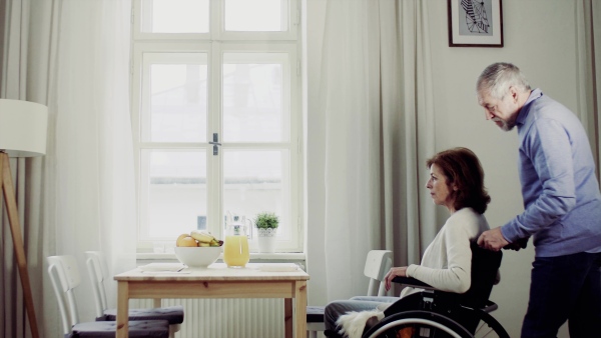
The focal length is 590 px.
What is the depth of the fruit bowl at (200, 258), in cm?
234.6
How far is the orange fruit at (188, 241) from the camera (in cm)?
235.2
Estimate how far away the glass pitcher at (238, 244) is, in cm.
246.5
